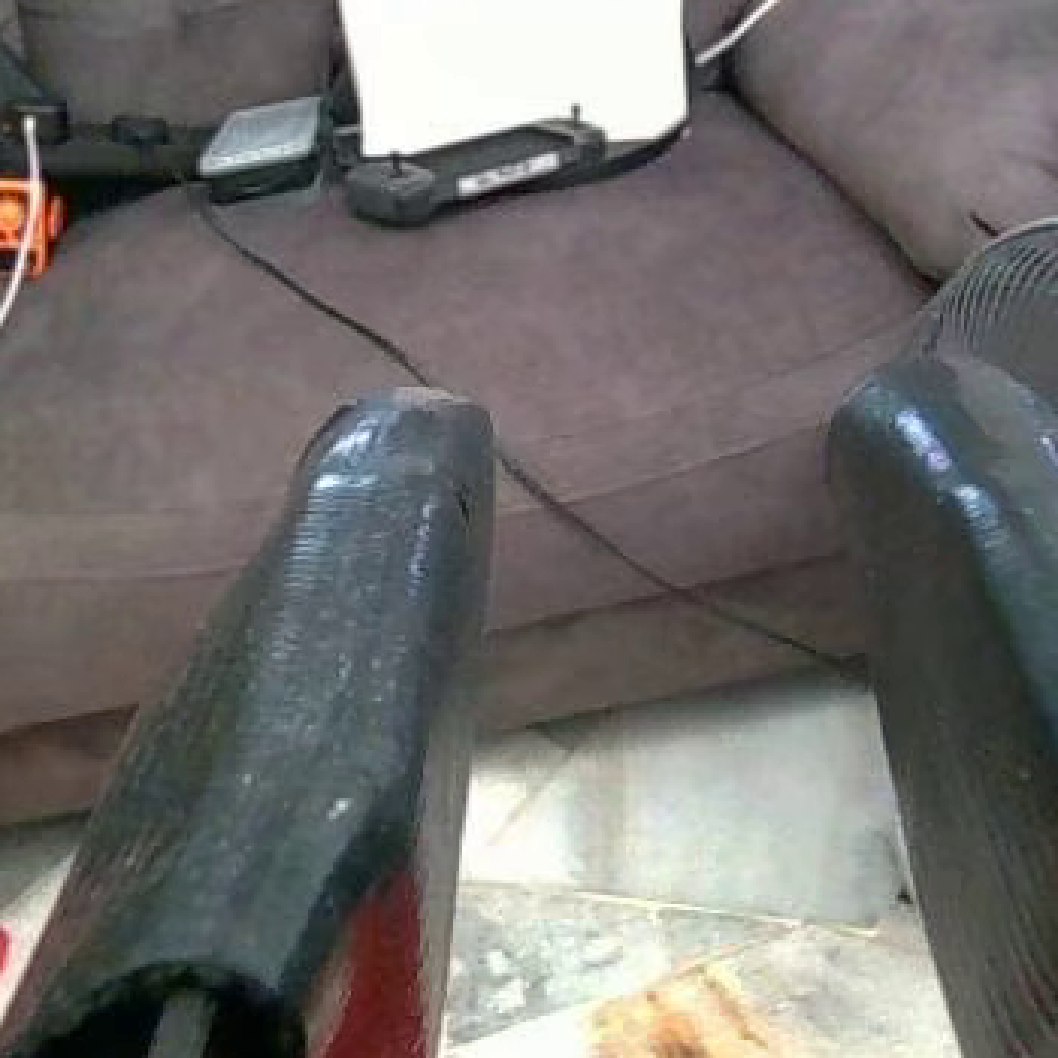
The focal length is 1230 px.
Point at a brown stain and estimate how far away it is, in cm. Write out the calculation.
Location: (678, 1035)
Endpoints: (593, 1027), (766, 1027)
Size in pixels = 766 - 593 = 173 px
True size ~ 11.9 cm
Depth = focal length * true size / size in pixels = 1230 * 11.9 / 173 = 84.6 cm
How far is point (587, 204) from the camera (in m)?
0.933
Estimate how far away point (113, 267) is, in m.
0.932
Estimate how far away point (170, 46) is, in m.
1.120
